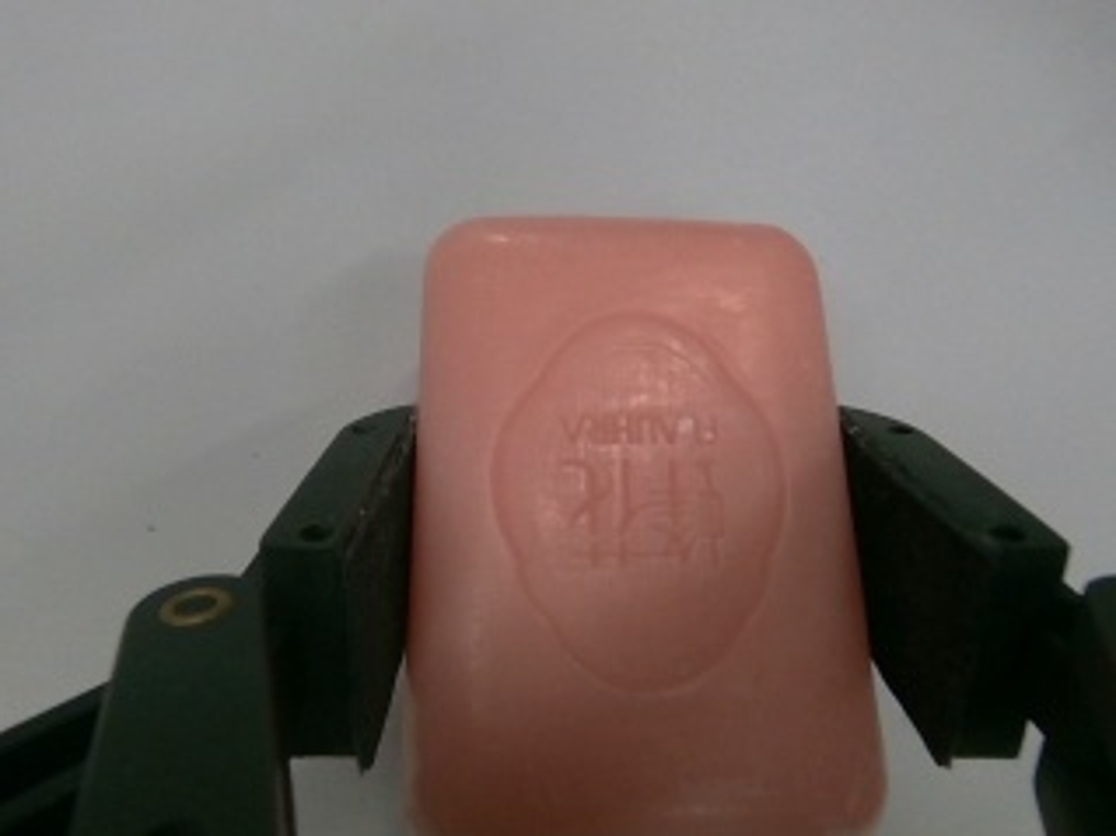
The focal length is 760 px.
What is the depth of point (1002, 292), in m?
0.137
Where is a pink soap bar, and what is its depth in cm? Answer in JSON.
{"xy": [641, 673], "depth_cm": 7.7}
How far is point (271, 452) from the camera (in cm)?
11.8
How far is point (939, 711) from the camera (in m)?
0.075
